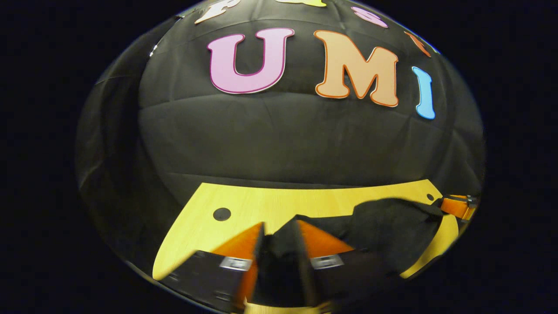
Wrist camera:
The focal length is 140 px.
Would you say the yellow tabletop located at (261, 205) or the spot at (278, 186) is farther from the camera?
spot at (278, 186)
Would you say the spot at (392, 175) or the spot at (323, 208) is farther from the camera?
spot at (392, 175)
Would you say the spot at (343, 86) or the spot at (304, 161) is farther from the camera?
spot at (304, 161)
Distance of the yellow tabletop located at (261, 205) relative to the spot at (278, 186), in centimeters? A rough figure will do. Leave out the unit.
13
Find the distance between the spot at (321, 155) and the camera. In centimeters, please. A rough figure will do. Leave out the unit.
46
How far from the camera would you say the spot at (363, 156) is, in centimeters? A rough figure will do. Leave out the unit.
44
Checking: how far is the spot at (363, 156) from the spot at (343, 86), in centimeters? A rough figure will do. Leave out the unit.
29
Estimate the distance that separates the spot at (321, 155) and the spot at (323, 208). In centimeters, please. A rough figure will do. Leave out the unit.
20
